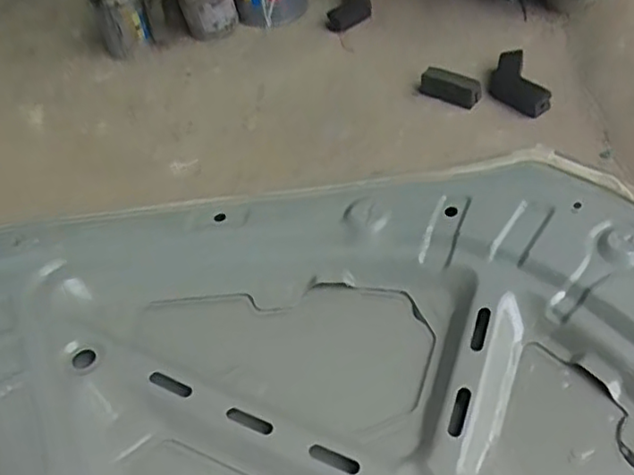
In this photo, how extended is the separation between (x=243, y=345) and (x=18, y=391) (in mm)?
182

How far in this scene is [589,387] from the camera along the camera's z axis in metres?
0.500

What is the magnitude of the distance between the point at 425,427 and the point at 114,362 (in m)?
0.260

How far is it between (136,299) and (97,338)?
0.050 m

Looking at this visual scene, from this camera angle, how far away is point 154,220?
63.2cm

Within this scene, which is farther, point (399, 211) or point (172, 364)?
point (399, 211)

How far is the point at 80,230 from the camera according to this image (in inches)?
24.65

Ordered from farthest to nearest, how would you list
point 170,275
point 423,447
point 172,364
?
point 170,275 → point 172,364 → point 423,447

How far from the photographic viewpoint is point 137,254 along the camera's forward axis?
2.001ft

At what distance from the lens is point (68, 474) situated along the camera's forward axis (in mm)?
489

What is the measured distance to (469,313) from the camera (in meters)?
0.543

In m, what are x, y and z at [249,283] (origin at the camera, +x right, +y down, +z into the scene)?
(-0.062, 0.043, 0.612)

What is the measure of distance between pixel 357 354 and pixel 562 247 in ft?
0.633

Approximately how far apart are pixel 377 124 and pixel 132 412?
0.748m

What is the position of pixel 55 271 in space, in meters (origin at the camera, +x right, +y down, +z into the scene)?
(-0.239, 0.032, 0.604)

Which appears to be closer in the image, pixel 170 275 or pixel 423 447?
pixel 423 447

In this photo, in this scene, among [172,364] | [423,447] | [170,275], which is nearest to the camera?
[423,447]

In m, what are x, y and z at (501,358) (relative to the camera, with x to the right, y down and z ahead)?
(0.145, 0.096, 0.521)

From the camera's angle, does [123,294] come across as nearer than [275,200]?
Yes

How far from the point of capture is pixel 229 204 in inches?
25.83

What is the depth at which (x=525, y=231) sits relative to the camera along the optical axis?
1.859 feet

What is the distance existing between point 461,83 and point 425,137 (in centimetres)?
12.9

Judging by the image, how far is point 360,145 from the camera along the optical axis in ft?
3.625
